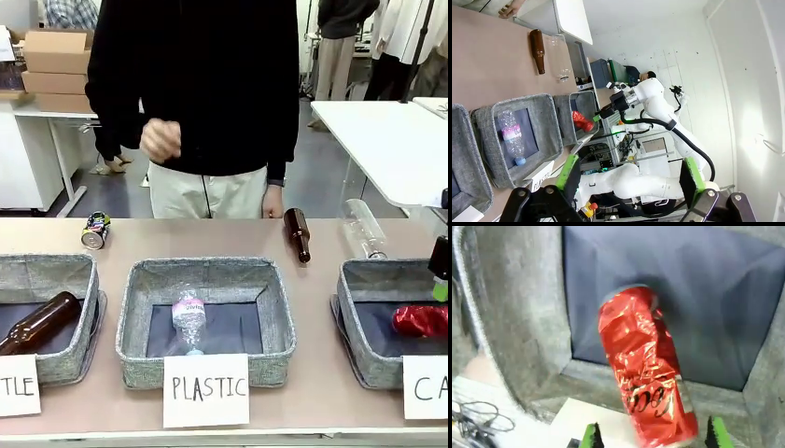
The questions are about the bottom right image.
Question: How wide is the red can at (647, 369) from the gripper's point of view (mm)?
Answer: Probably around 55 millimeters.

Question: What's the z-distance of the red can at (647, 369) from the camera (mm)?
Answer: Maybe 200 millimeters.

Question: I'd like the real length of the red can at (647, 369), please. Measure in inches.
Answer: About 5.3 inches.

